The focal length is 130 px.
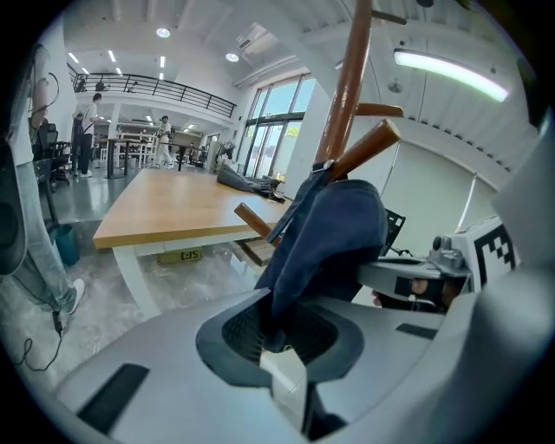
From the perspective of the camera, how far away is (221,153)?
5.02 m

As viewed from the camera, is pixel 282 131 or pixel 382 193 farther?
pixel 282 131

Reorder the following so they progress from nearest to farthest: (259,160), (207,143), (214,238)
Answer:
(214,238) → (259,160) → (207,143)

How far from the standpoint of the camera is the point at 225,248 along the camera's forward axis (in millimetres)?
1506

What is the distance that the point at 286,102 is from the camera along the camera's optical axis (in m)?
3.44

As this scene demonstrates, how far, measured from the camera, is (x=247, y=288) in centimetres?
112.4

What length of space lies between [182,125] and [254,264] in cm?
685.4

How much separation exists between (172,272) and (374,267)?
133.1 centimetres

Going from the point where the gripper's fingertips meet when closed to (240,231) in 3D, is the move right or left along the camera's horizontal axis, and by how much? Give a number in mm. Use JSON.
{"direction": "left", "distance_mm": 117}

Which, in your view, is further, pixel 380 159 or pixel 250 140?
pixel 250 140

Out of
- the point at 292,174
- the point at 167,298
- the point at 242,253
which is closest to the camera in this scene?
the point at 167,298

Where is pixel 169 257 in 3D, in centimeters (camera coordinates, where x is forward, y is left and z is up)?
(94.8, 94.3, -30.9)

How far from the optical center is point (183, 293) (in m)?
0.81

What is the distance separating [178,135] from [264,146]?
4131mm

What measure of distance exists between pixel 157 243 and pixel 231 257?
1.25 metres

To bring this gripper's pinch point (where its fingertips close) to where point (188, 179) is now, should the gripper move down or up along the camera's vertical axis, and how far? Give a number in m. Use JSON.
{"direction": "up", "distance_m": 0.327}

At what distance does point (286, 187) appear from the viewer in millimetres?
3638

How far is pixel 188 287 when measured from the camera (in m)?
0.88

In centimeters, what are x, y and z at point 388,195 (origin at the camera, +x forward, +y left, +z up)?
(213.9, -227.5, 55.8)

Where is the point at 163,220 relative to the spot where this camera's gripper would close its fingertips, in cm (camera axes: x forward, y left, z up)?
(15.2, 28.4, 5.9)

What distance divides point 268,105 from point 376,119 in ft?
12.90

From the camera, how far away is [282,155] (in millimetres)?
3940

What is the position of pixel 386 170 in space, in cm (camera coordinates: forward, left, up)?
(201.9, -215.6, 103.6)

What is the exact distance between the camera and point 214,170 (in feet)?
17.78

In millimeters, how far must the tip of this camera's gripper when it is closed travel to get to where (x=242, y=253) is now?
1513

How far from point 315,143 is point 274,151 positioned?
5.359ft
